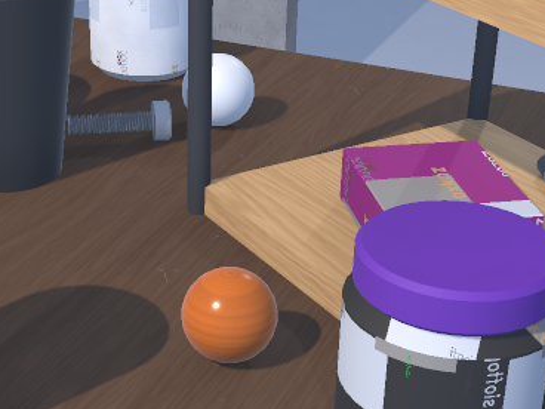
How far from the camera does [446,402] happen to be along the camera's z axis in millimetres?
378

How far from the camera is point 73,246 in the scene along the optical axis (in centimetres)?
61.3

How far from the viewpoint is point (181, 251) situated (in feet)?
2.009

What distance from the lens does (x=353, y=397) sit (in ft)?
1.309

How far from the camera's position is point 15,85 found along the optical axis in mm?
632

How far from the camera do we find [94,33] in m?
0.816

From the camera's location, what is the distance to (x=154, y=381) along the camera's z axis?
1.677ft

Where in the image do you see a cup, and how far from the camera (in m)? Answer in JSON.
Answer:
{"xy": [0, 64], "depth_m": 0.624}
